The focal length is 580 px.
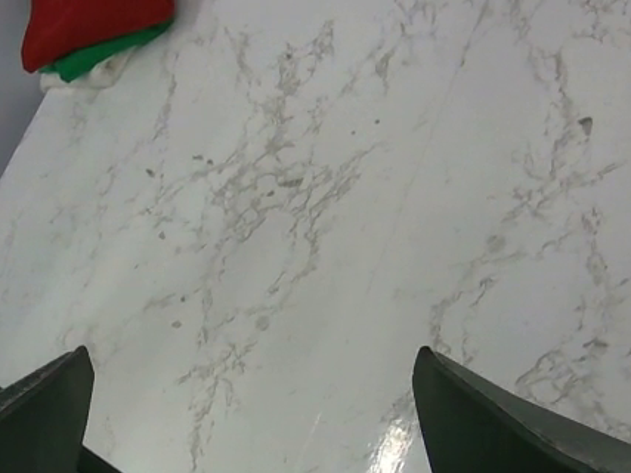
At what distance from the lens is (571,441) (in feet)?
0.29

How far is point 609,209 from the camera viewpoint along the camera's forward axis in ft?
1.34

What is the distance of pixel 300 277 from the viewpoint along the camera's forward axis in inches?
19.23

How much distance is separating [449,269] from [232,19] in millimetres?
416

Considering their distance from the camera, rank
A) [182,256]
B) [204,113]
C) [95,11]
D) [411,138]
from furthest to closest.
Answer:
1. [95,11]
2. [204,113]
3. [182,256]
4. [411,138]

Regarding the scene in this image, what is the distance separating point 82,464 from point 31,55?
49.8 cm

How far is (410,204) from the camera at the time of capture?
47.5 centimetres

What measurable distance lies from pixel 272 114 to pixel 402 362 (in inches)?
11.42

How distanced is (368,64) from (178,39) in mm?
280

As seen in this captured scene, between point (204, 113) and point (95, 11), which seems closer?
point (204, 113)

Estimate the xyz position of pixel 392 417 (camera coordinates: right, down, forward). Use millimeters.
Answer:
(54, 128, 405)

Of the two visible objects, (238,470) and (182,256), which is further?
(182,256)

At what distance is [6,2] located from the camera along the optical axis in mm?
786

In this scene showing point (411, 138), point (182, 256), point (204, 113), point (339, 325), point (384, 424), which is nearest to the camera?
point (384, 424)

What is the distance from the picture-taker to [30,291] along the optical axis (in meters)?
0.64

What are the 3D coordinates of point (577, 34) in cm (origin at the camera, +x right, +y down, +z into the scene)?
(19.9, -15.3, 47.7)

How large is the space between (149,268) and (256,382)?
18.2 cm

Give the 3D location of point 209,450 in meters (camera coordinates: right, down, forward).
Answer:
(-0.087, 0.175, 0.455)

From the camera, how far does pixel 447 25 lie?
21.15 inches

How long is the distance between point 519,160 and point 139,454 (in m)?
0.39

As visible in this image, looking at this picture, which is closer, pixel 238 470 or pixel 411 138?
pixel 238 470

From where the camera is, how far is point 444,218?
457 millimetres

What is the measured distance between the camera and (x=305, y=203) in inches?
20.50
